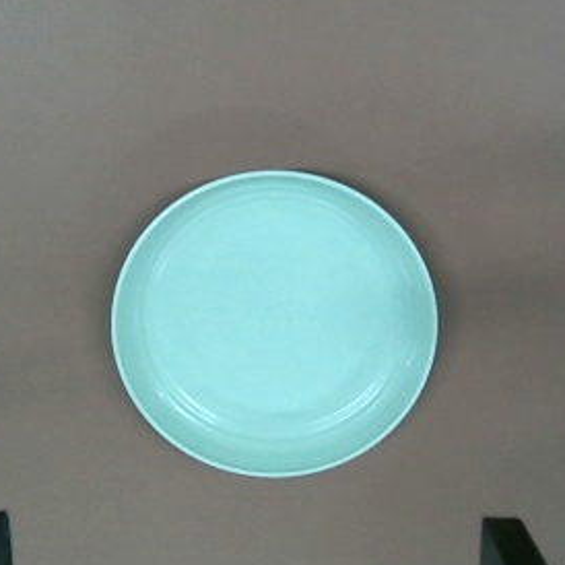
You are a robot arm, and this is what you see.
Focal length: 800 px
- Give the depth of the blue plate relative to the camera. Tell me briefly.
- 50.5 cm, roughly.
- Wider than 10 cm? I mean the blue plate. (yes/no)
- Yes
